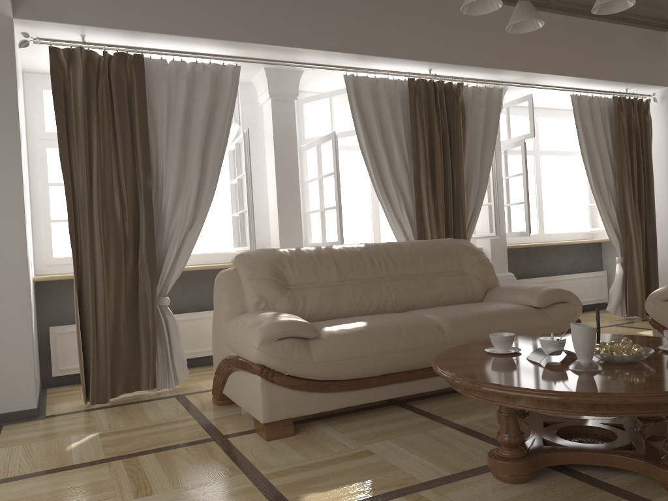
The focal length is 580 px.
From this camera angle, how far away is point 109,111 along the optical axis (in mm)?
3636

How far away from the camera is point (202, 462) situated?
246 centimetres

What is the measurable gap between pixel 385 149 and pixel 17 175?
256 cm

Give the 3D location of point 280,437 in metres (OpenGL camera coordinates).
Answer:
(-0.25, -0.87, -2.71)

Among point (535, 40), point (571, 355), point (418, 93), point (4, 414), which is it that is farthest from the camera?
point (535, 40)

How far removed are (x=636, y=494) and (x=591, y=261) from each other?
5.08 meters

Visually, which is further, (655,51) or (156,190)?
(655,51)

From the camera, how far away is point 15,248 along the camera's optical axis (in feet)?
10.8

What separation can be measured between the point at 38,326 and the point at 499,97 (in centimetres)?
414

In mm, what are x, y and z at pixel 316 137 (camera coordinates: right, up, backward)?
(-151, 985, -5063)

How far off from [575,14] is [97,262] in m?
4.55

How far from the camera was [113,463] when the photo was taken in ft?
8.23

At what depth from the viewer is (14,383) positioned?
3276 mm

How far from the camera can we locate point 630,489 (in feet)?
6.42

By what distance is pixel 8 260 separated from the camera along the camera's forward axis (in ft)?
10.8

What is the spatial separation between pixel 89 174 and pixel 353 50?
2.07 m

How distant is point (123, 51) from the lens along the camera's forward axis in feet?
12.3

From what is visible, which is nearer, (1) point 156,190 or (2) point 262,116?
(1) point 156,190

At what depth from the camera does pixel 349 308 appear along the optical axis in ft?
11.3

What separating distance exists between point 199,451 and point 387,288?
1516mm

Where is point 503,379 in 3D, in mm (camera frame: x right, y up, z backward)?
(581, -440, -1977)

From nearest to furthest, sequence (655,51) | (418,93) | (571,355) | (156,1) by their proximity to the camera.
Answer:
(571,355), (156,1), (418,93), (655,51)

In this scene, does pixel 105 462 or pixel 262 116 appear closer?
pixel 105 462
